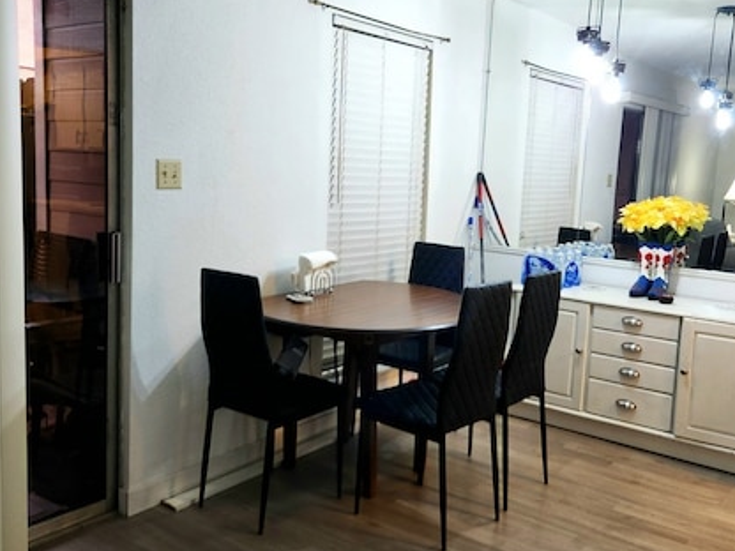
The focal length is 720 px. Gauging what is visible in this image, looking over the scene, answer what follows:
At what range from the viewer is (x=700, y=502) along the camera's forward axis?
10.2 feet

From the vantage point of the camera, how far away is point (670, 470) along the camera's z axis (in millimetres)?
3428

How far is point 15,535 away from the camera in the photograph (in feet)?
7.94

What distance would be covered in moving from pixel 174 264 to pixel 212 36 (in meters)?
0.92

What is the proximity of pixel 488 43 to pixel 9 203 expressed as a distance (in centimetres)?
313

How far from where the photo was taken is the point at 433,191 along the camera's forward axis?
424cm

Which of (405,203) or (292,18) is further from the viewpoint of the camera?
(405,203)

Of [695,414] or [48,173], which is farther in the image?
[695,414]

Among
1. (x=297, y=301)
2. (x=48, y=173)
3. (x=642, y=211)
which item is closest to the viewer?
(x=48, y=173)

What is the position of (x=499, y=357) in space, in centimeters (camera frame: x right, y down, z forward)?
(51, 32, 280)

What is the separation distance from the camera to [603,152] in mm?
4220

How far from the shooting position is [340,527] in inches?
111

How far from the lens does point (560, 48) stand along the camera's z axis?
4386 millimetres

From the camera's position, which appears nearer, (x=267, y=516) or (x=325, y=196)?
(x=267, y=516)

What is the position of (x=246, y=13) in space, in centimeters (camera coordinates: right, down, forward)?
(-50, -110, 299)

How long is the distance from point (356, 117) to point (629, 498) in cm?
221

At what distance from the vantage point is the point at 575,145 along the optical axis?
438 cm

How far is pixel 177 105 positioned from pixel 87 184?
0.45 metres

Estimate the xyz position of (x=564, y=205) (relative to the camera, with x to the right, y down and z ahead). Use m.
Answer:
(1.24, -0.44, 4.47)

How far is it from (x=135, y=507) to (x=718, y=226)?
310 cm

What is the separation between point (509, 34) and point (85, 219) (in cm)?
292

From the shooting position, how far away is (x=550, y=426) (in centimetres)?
393

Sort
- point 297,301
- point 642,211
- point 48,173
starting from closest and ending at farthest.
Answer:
point 48,173
point 297,301
point 642,211
